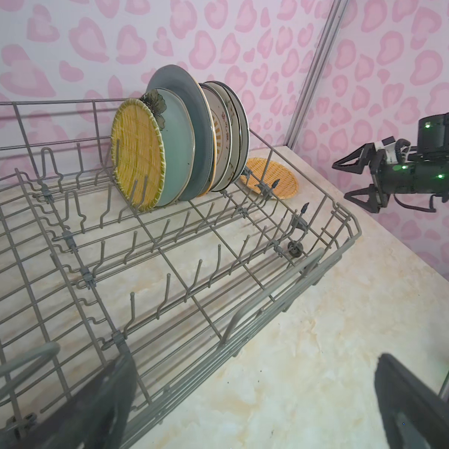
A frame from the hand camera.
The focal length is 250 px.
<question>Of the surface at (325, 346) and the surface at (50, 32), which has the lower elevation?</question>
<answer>the surface at (325, 346)</answer>
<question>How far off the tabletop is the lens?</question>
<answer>around 38.5 cm</answer>
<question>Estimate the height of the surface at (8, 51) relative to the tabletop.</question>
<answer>around 20.4 cm</answer>
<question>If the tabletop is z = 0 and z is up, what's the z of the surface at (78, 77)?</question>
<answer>around 17.4 cm</answer>
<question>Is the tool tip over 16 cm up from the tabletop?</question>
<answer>yes</answer>
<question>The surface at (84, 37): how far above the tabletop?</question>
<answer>around 23.4 cm</answer>
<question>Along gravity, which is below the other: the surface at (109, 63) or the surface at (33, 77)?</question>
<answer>the surface at (33, 77)</answer>
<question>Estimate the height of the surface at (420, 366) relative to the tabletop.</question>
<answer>around 0.0 cm</answer>
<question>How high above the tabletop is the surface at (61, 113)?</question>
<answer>around 11.1 cm</answer>
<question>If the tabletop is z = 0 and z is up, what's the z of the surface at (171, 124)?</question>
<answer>around 16.9 cm</answer>
